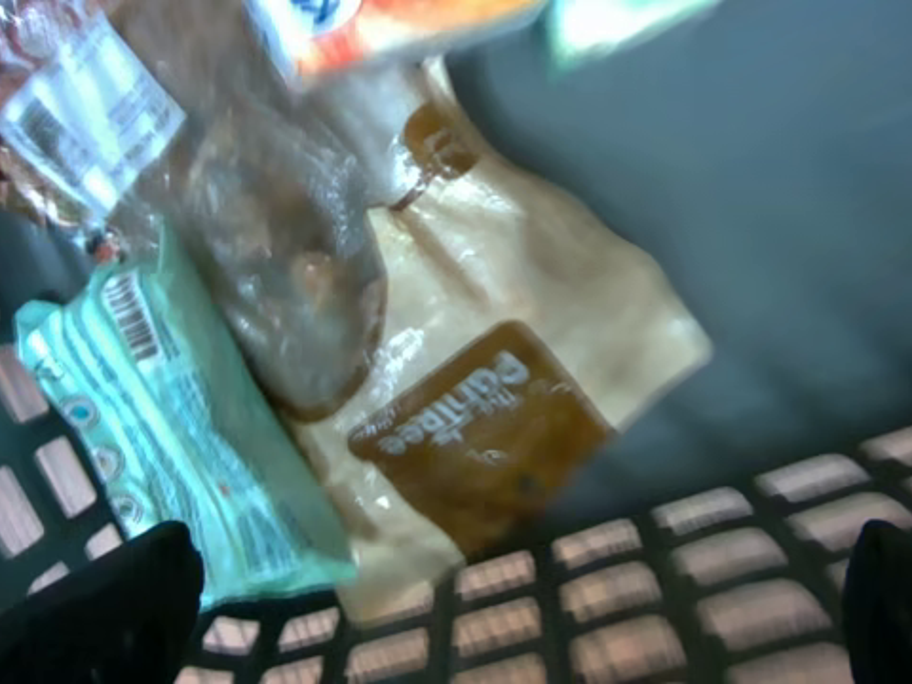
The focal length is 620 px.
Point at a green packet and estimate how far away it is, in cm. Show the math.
Pixel: (128, 352)
Opposite edges: (89, 283), (270, 596)
Apparent size = √((270 - 89)² + (596 - 283)²) = 362 px
True size ≈ 11.3 cm
Depth = focal length · true size / apparent size = 620 · 11.3 / 362 = 19.4 cm
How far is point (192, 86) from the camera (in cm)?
17.1
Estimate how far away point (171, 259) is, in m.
0.183
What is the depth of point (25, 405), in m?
0.198
